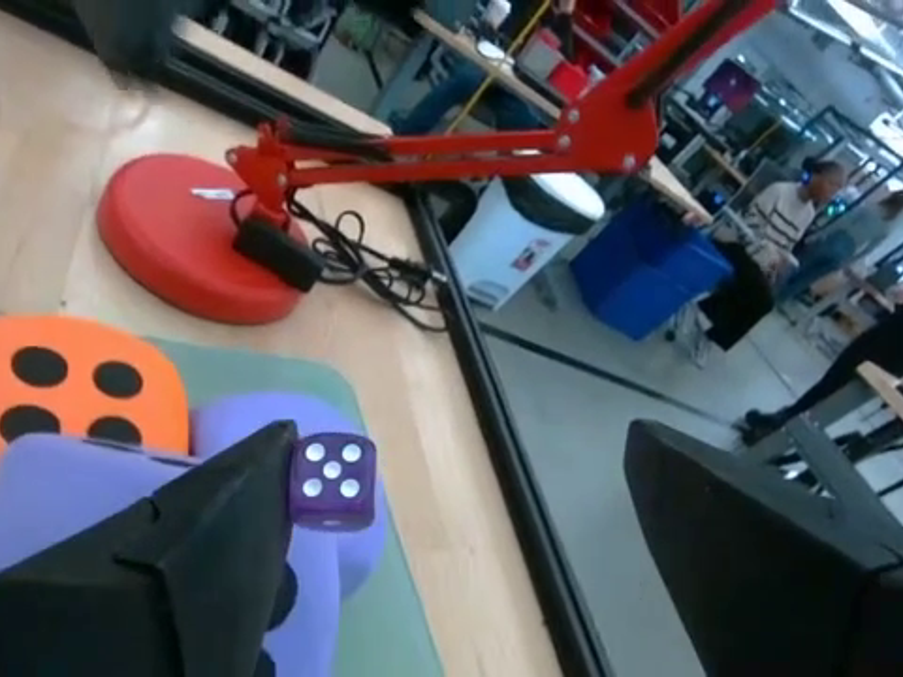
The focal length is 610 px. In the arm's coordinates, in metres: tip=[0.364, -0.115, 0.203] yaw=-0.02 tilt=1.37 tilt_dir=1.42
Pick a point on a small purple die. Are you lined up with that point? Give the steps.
Small purple die: at (337, 478)
Spot straight below the gripper: (305, 608)
Error right in the image: about -0.019 m (measured in the arm's xy plane; from this camera angle, the point appears right of the landing spot)
Error up in the image: about -0.009 m (measured in the arm's xy plane; from this camera angle, the point appears above the landing spot)
Image right, in the arm's axes = (cos(yaw), sin(yaw)) = (cos(-0.02), sin(-0.02)) = (1.000, -0.020)
Image up, in the arm's axes = (-sin(yaw), cos(yaw)) = (0.020, 1.000)
Move = error right * image right + error up * image up = -0.019 * (1.000, -0.020) + (-0.009) * (0.020, 1.000) = (-0.019, -0.009) m
New position = tip + move = (0.364, -0.115) + (-0.019, -0.009) = (0.345, -0.124) m
Distance to move = sqrt((-0.019)^2 + (-0.009)^2) = 0.021 m
Lined up (within 0.02 m)? 0.021 >= 0.02, so no
